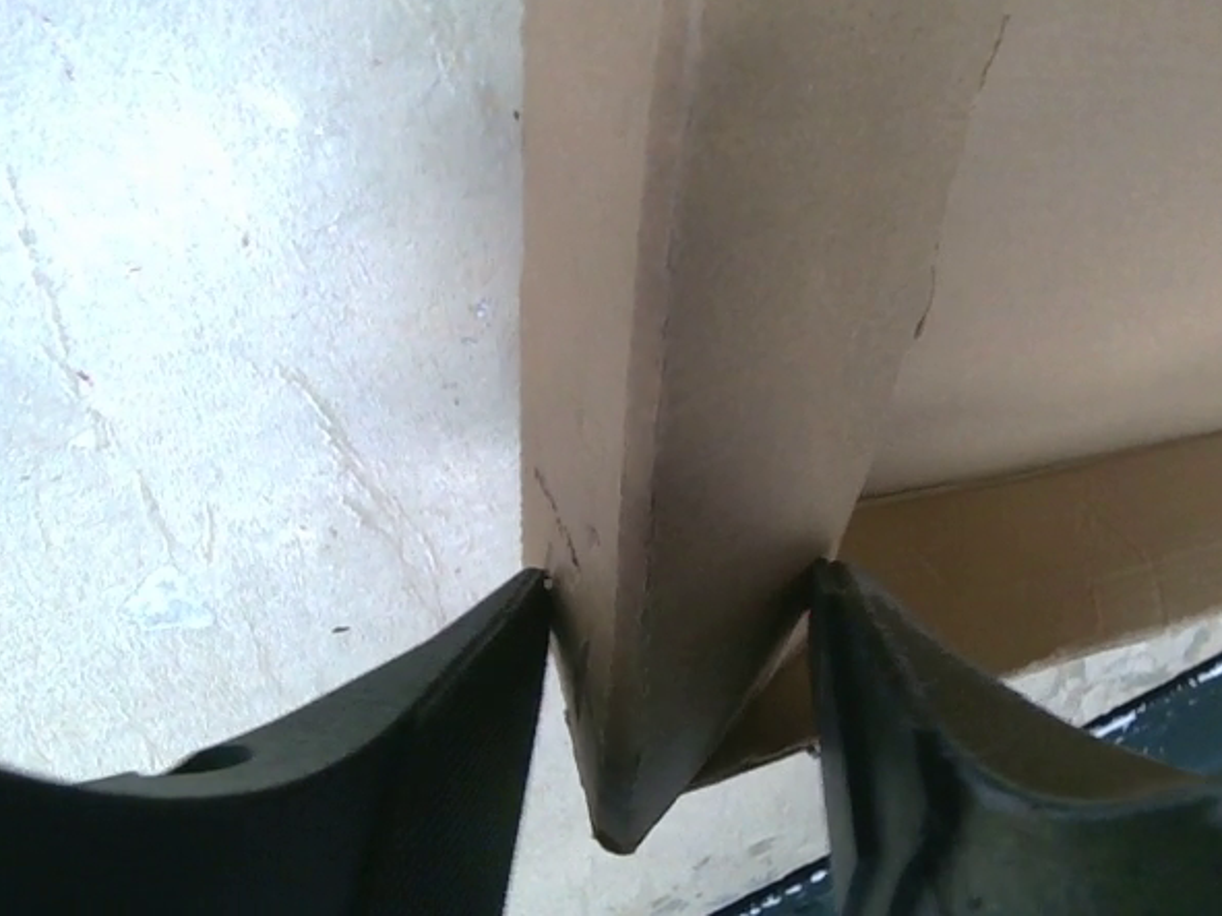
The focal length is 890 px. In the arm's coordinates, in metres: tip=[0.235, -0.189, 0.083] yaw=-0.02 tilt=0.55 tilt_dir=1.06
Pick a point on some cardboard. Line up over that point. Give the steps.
Cardboard: at (1007, 197)
Going straight down, the gripper lands at: (691, 573)
Error right in the picture ~ 0.086 m
Error up in the picture ~ 0.054 m
Picture right, in the arm's axes = (cos(yaw), sin(yaw)) = (cos(-0.02), sin(-0.02)) = (1.000, -0.020)
Picture up, in the arm's axes = (-sin(yaw), cos(yaw)) = (0.020, 1.000)
Move = error right * picture right + error up * picture up = 0.086 * (1.000, -0.020) + 0.054 * (0.020, 1.000) = (0.087, 0.052) m
Target = tip + move = (0.235, -0.189) + (0.087, 0.052) = (0.322, -0.137) m
Length of the move = sqrt(0.087**2 + 0.052**2) = 0.101 m
Lined up already (within 0.02 m)? 0.101 >= 0.02, so no
